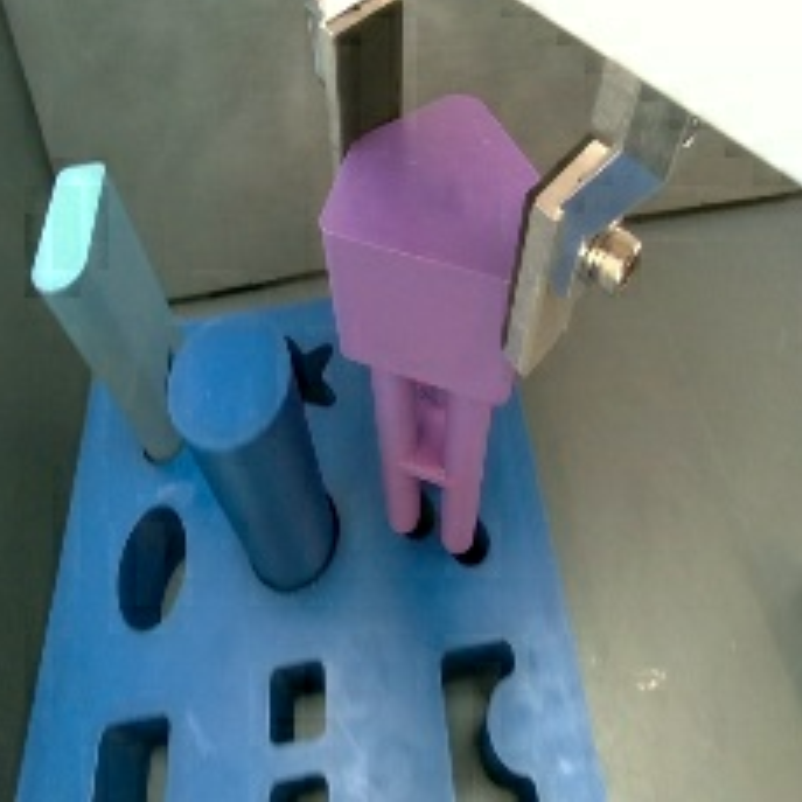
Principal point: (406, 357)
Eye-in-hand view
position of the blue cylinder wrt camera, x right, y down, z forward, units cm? -4.7, 2.2, 17.3
